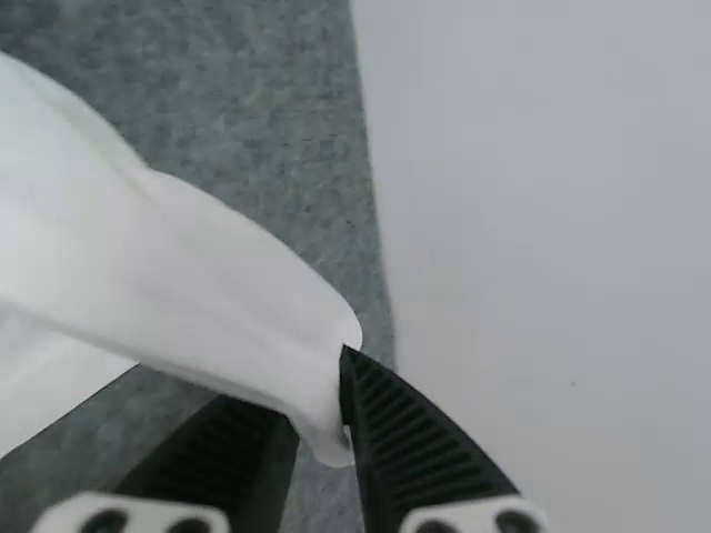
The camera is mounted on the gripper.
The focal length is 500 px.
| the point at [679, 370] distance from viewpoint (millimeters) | 256 |
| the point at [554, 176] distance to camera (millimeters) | 263 |
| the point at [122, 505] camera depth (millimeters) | 72 |
